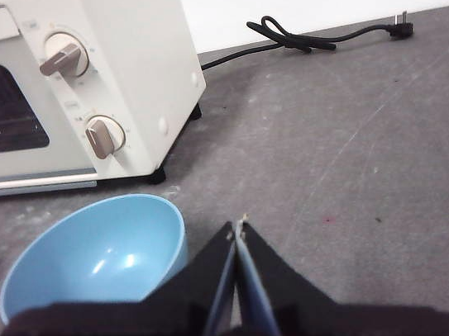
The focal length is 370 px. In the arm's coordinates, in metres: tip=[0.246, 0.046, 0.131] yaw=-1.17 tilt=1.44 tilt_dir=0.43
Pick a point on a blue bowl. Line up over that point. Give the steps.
Blue bowl: pixel (98, 262)
Where the gripper would land: below the image
Error right in the image ≈ -0.131 m
Error up in the image ≈ 0.115 m
Image right, in the arm's axes = (cos(yaw), sin(yaw)) = (cos(-1.17), sin(-1.17)) = (0.390, -0.921)
Image up, in the arm's axes = (-sin(yaw), cos(yaw)) = (0.921, 0.390)
Move = error right × image right + error up × image up = -0.131 × (0.390, -0.921) + 0.115 × (0.921, 0.390) = (0.055, 0.166) m
Target = tip + move = (0.246, 0.046) + (0.055, 0.166) = (0.301, 0.212) m
Length of the move = √(0.055² + 0.166²) = 0.175 m
Lined up before the move (within 0.02 m)? 0.175 ≥ 0.02, so no
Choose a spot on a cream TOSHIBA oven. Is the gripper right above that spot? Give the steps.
Cream TOSHIBA oven: pixel (81, 85)
Where the gripper would land: below the image
Error right in the image ≈ -0.131 m
Error up in the image ≈ 0.204 m
Image right, in the arm's axes = (cos(yaw), sin(yaw)) = (cos(-1.17), sin(-1.17)) = (0.390, -0.921)
Image up, in the arm's axes = (-sin(yaw), cos(yaw)) = (0.921, 0.390)
Move = error right × image right + error up × image up = -0.131 × (0.390, -0.921) + 0.204 × (0.921, 0.390) = (0.137, 0.200) m
Target = tip + move = (0.246, 0.046) + (0.137, 0.200) = (0.383, 0.246) m
Length of the move = √(0.137² + 0.200²) = 0.242 m
Lined up (within 0.02 m)? 0.242 ≥ 0.02, so no
